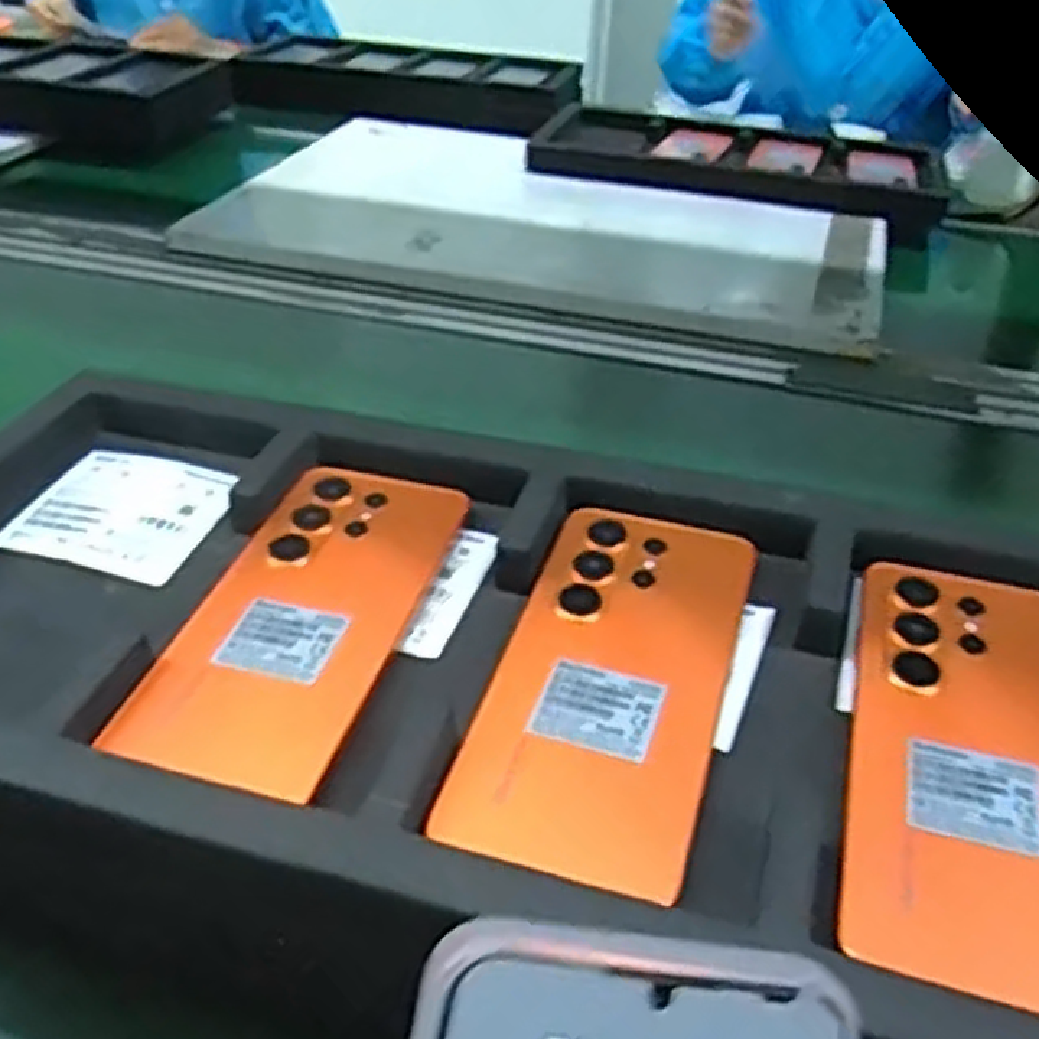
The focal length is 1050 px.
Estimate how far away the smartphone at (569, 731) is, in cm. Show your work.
Edge pixels: (646, 518), (550, 876)
Physical size across the view ≈ 12.9 cm
Size in pixels = √((646 − 550)² + (876 − 518)²) = 371 px
Depth = focal length × physical size / size in pixels = 1050 × 12.9 / 371 = 36.5 cm
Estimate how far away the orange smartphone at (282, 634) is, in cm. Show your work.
Edge pixels: (366, 474), (193, 778)
Physical size across the view ≈ 13.2 cm
Size in pixels = √((366 − 193)² + (778 − 474)²) = 350 px
Depth = focal length × physical size / size in pixels = 1050 × 13.2 / 350 = 39.6 cm
